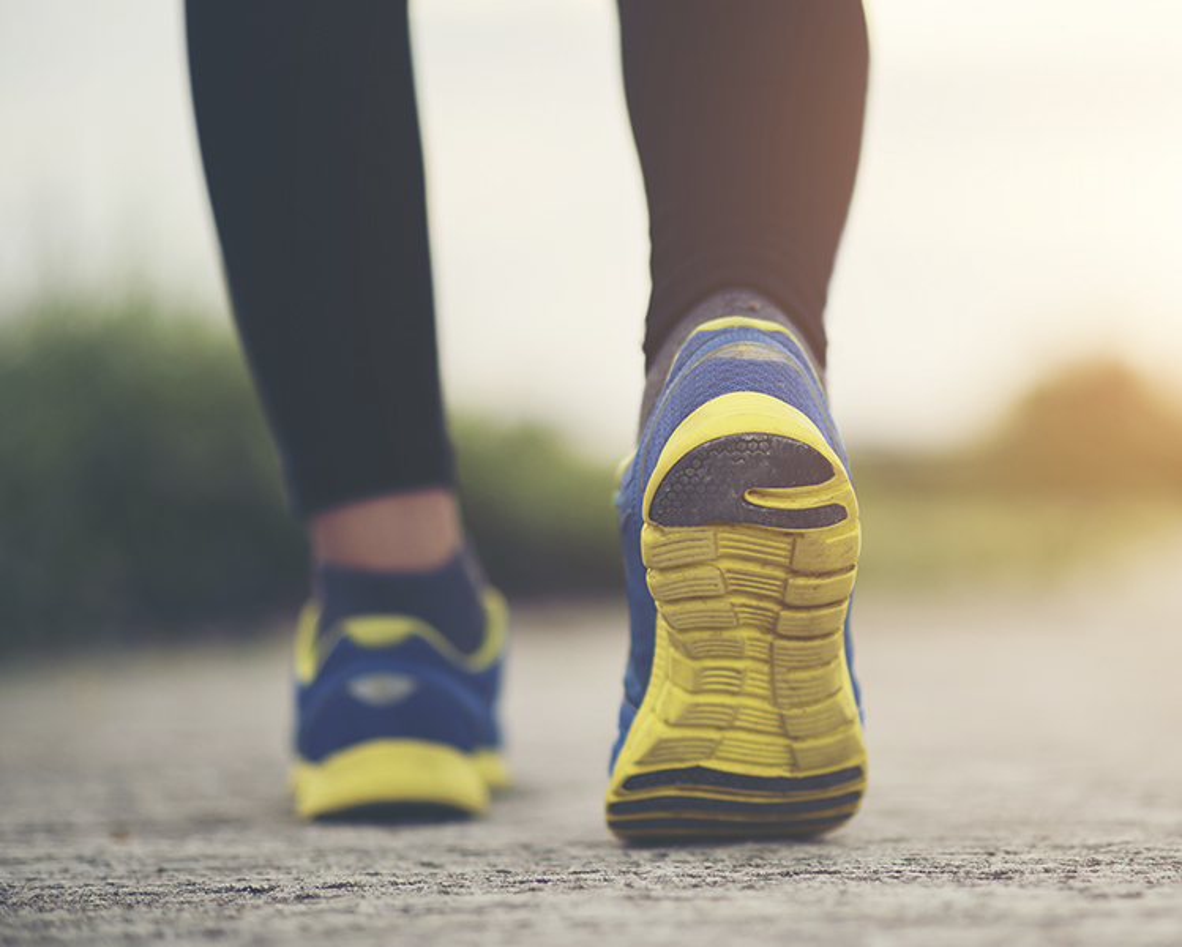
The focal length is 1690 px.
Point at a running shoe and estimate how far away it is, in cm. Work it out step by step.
Pixel: (739, 600)
Endpoints: (734, 837), (744, 321)
Span in the image = sqrt((744 - 734)**2 + (837 - 321)**2) = 516 px
True span ~ 20.5 cm
Depth = focal length * true span / span in the image = 1690 * 20.5 / 516 = 67.1 cm
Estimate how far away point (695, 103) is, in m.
0.736
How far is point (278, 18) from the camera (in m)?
0.783
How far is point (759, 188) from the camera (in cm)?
73.2
